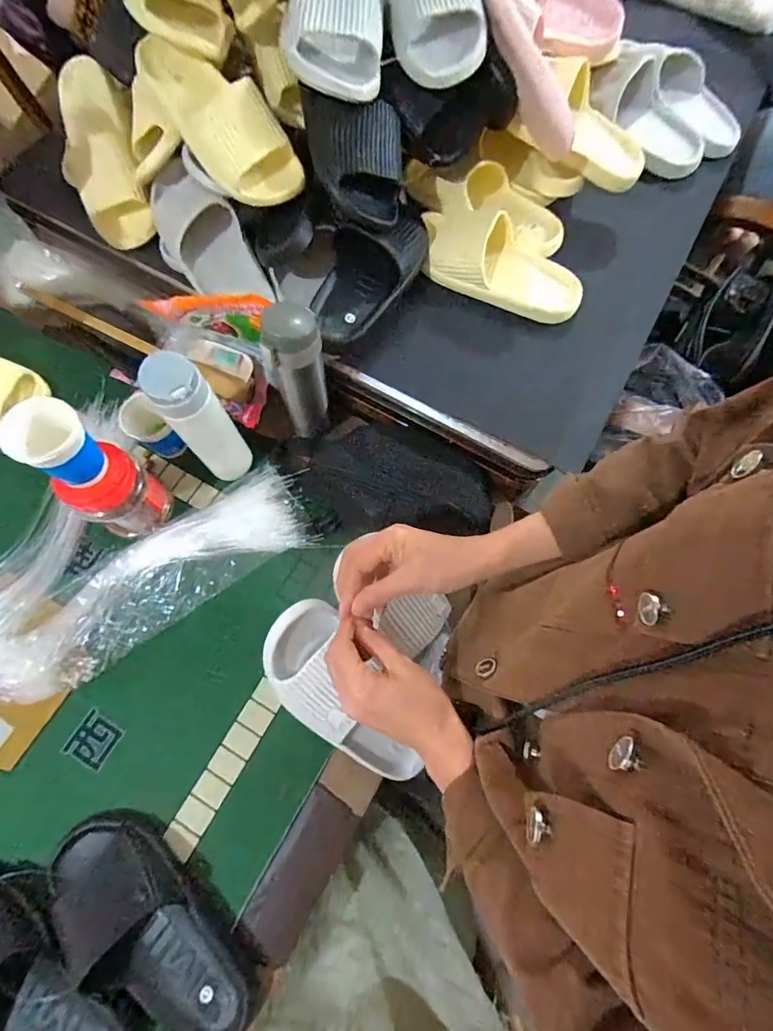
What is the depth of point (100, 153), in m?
0.62
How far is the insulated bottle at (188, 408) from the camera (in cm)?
58.9
